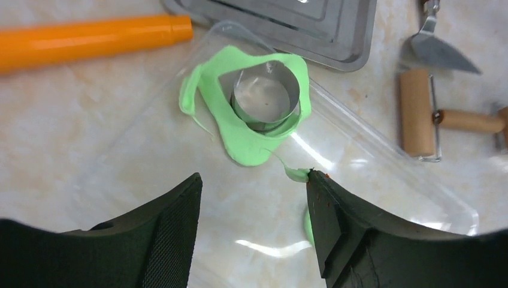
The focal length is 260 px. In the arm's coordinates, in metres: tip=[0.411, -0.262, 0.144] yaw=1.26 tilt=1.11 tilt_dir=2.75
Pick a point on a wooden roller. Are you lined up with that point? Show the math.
Wooden roller: pixel (419, 137)
Spot straight below the gripper: (238, 190)
Offset right in the picture ≈ 0.207 m
Offset up in the picture ≈ 0.062 m
Picture right, in the arm's axes = (cos(yaw), sin(yaw)) = (cos(1.26), sin(1.26)) = (0.306, 0.952)
Picture up, in the arm's axes = (-sin(yaw), cos(yaw)) = (-0.952, 0.306)
Move = offset right * picture right + offset up * picture up = 0.207 * (0.306, 0.952) + 0.062 * (-0.952, 0.306) = (0.004, 0.216) m
New position = tip + move = (0.411, -0.262) + (0.004, 0.216) = (0.415, -0.046) m
Length of the move = sqrt(0.004^2 + 0.216^2) = 0.216 m
Lined up (within 0.02 m)? 0.216 >= 0.02, so no
